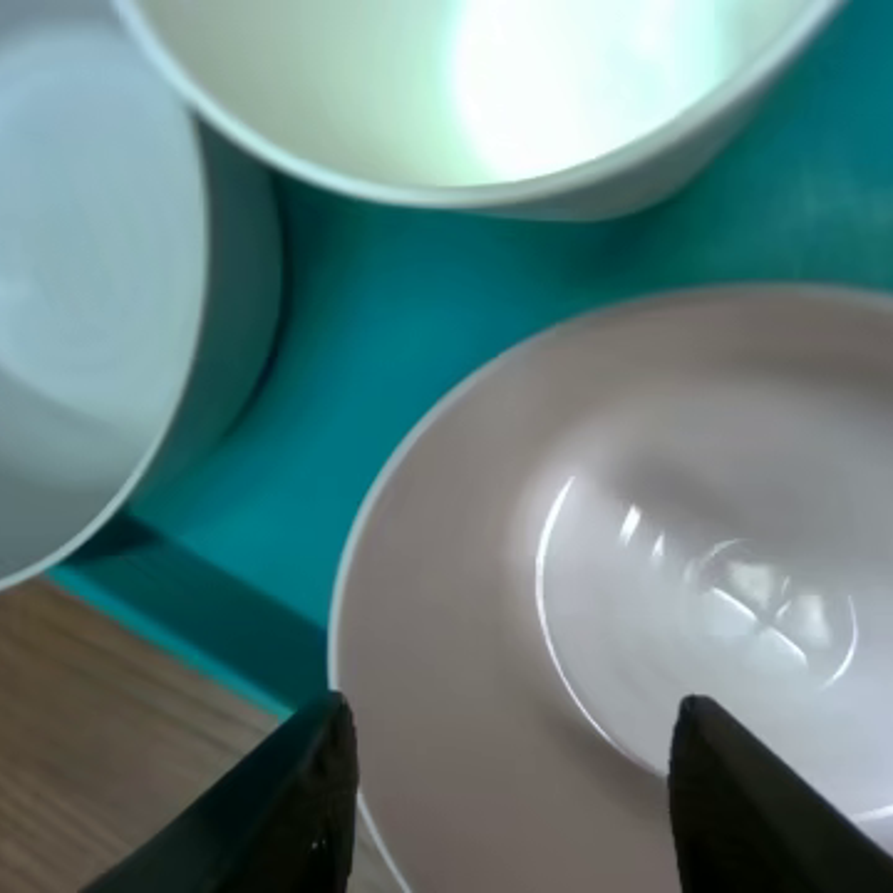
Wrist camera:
how far left right up down to get on the bowl near x=1, y=323
A: left 11.5 centimetres, then up 2.1 centimetres
B: right 11.5 centimetres, then down 2.1 centimetres
C: left 11.5 centimetres, then down 2.1 centimetres
D: right 11.5 centimetres, then up 2.1 centimetres
=> A: left 11.5 centimetres, then up 2.1 centimetres
From the tips of the fingers, how far forward along the approach axis is the bowl near x=1, y=323?
A: 10.2 centimetres
B: 19.1 centimetres
=> A: 10.2 centimetres
